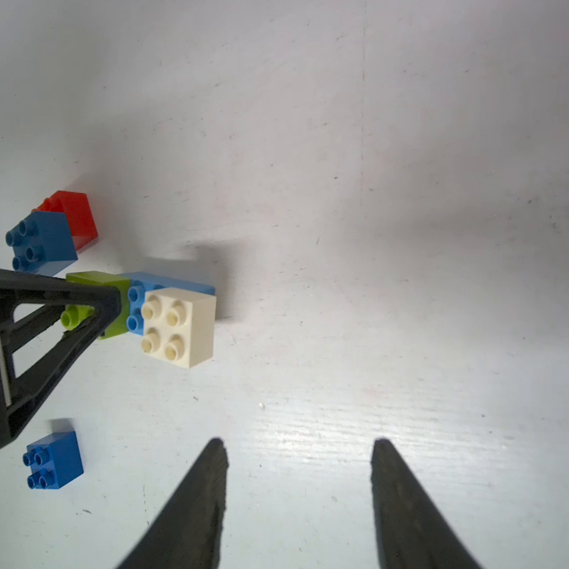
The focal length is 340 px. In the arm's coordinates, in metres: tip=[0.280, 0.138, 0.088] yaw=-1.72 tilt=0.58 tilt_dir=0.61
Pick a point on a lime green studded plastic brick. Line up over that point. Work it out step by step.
Lime green studded plastic brick: at (75, 313)
Where the gripper would land: (360, 365)
Error right in the picture ≈ -0.143 m
Error up in the picture ≈ 0.020 m
Picture right, in the arm's axes = (cos(yaw), sin(yaw)) = (cos(-1.72), sin(-1.72)) = (-0.149, -0.989)
Picture up, in the arm's axes = (-sin(yaw), cos(yaw)) = (0.989, -0.149)
Move = error right × picture right + error up × picture up = -0.143 × (-0.149, -0.989) + 0.020 × (0.989, -0.149) = (0.041, 0.138) m
Target = tip + move = (0.280, 0.138) + (0.041, 0.138) = (0.321, 0.276) m
Distance to move = √(0.041² + 0.138²) = 0.144 m
Lined up to begin with (within 0.02 m)? 0.144 ≥ 0.02, so no
